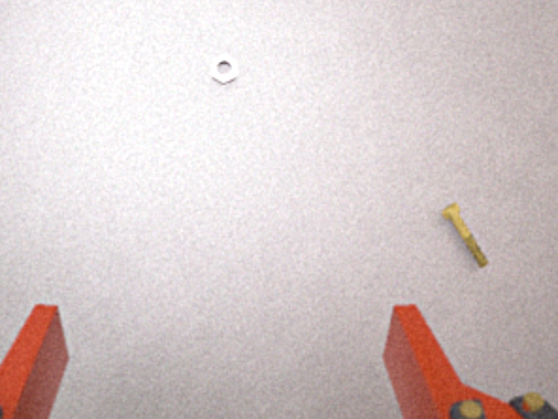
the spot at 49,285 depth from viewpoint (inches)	10
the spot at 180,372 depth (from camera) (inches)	10
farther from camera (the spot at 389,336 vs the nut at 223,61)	nut at 223,61
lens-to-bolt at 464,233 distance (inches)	11
